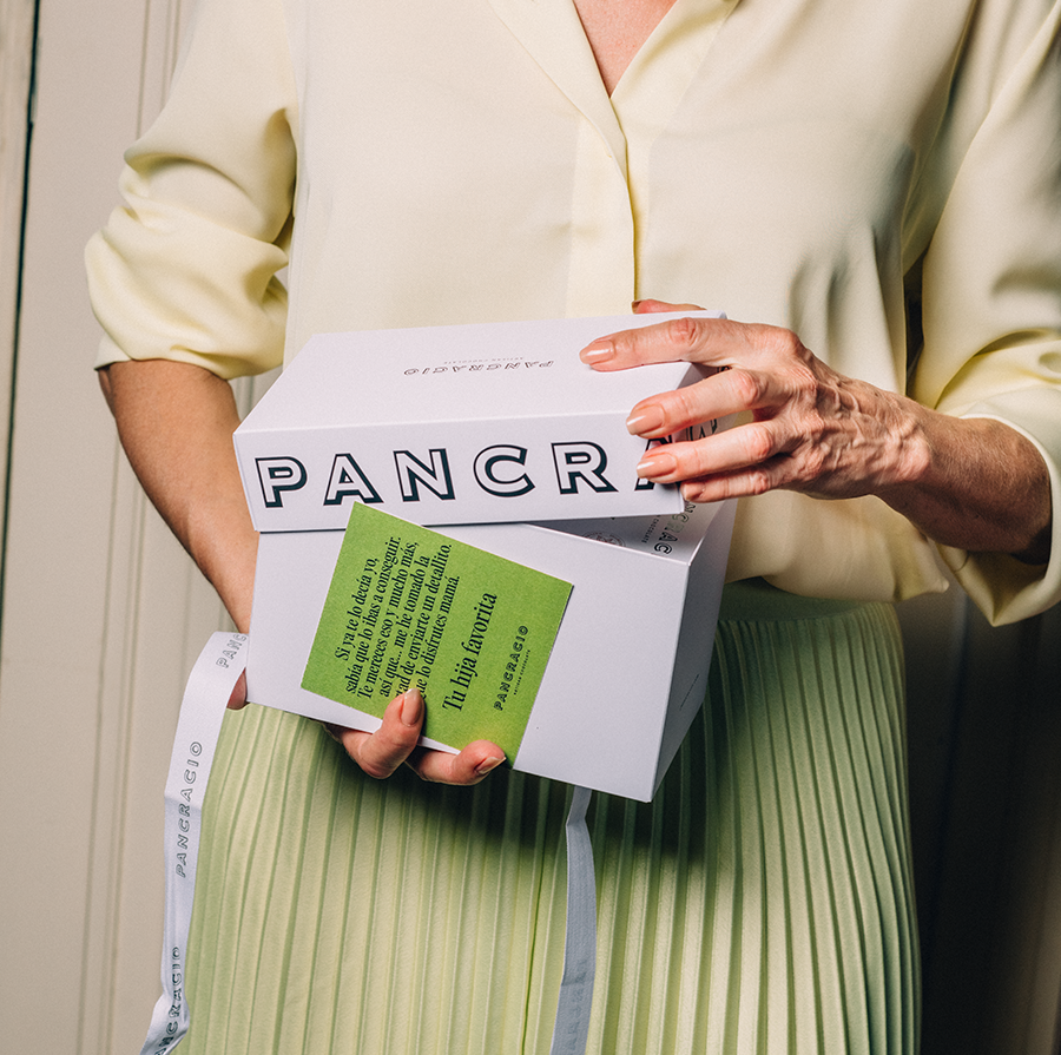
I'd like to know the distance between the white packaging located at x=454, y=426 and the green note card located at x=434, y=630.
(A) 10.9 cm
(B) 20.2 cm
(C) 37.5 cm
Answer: (A) 10.9 cm
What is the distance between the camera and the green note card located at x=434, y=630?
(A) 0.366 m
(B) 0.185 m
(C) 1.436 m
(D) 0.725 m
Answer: (D) 0.725 m
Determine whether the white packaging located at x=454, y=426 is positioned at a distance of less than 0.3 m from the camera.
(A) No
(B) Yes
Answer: (A) No
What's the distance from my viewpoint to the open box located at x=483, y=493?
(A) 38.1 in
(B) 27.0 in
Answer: (B) 27.0 in
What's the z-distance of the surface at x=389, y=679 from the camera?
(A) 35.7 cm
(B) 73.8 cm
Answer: (B) 73.8 cm
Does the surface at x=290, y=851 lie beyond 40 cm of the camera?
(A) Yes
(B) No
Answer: (A) Yes
